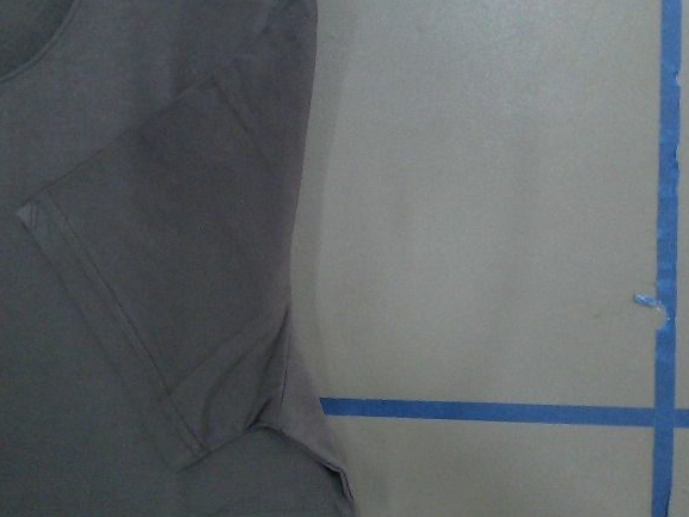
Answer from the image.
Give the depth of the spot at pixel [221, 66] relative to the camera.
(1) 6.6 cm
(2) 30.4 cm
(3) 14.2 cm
2
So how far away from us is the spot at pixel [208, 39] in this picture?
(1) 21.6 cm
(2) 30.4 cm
2
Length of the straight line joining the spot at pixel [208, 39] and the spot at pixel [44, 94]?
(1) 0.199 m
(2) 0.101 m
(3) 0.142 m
2
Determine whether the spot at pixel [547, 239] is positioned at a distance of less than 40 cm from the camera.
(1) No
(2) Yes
2
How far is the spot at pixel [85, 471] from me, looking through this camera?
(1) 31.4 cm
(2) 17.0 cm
1
